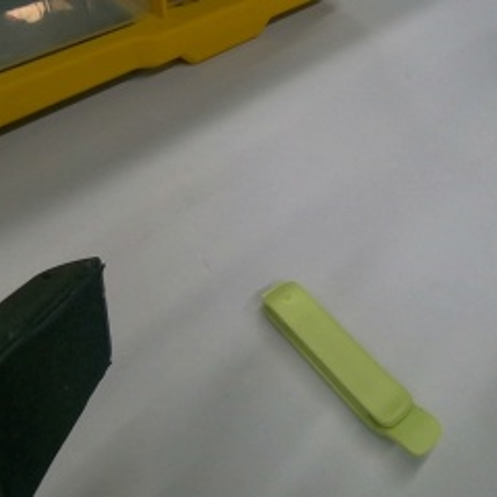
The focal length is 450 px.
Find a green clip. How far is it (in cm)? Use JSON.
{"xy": [351, 367], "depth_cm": 13.5}
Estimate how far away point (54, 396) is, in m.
0.072
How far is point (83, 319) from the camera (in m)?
0.081
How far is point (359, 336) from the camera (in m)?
0.153
